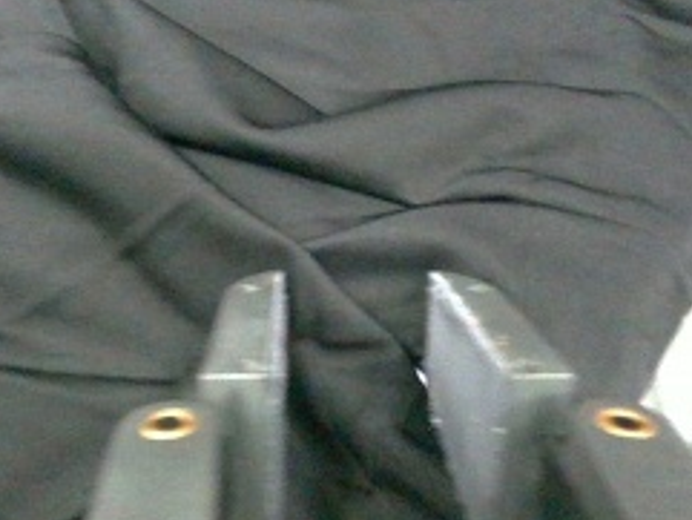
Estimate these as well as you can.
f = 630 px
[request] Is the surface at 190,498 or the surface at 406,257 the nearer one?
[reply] The surface at 190,498
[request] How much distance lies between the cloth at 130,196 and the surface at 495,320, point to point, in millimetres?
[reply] ~83 mm
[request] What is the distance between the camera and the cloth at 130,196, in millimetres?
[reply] ~132 mm
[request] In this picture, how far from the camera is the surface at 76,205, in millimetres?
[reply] ~133 mm
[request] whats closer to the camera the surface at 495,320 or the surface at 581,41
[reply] The surface at 495,320
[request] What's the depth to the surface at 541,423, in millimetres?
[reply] ~75 mm
